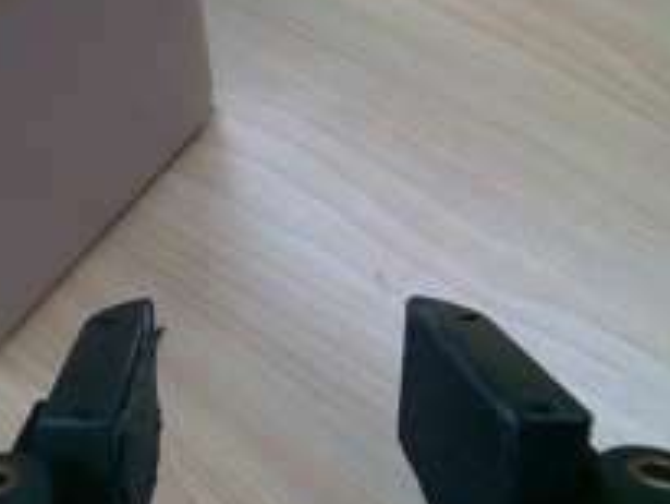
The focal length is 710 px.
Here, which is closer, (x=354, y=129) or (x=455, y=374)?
(x=455, y=374)

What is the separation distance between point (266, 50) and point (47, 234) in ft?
0.41

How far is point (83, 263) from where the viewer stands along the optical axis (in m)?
0.25

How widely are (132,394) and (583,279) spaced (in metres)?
0.20

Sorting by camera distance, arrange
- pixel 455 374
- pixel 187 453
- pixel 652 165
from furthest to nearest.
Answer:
pixel 652 165 → pixel 187 453 → pixel 455 374

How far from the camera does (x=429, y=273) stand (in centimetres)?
25.3

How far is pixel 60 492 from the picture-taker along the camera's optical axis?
69 mm

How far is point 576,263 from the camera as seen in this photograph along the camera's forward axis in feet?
0.84

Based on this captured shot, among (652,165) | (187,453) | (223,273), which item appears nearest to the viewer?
(187,453)

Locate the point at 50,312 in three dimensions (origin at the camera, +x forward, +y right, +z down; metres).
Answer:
(0.239, -0.100, 0.021)

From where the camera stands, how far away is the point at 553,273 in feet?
0.84

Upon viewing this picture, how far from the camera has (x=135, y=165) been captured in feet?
0.80

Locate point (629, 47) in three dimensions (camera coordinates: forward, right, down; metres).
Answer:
(0.300, 0.111, -0.078)

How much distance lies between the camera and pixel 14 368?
0.23 meters

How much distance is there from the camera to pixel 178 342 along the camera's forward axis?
0.777ft

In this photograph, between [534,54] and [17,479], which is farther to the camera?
[534,54]

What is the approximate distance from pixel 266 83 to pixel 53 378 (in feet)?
0.46

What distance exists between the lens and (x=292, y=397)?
231 millimetres

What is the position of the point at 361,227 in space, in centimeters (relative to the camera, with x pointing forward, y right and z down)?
(25.9, 0.8, -0.8)

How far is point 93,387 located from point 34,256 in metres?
0.16

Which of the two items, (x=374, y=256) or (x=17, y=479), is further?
(x=374, y=256)

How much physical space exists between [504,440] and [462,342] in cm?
1.8

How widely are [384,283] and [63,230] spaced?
11.0 cm
